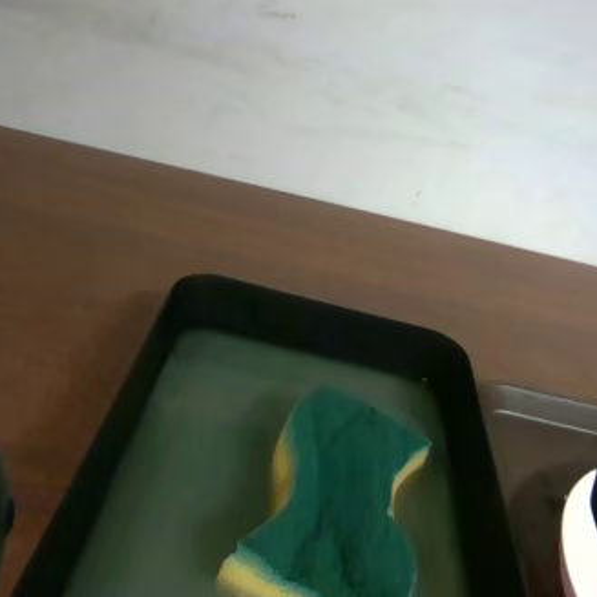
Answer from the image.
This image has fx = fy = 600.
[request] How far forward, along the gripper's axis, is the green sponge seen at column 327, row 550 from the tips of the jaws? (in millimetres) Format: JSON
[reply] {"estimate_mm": 95}
